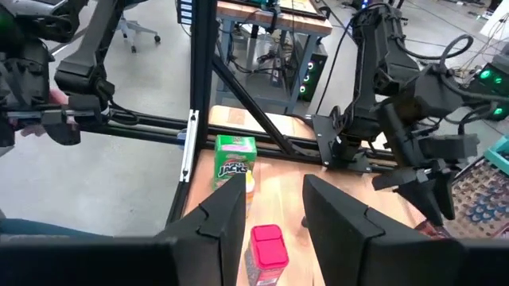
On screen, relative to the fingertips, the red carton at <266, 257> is lower.
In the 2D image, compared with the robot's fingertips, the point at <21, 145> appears higher.
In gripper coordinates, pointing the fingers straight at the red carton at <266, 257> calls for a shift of 0.7 cm right and 22.4 cm down.
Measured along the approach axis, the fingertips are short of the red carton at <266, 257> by 18.7 cm.
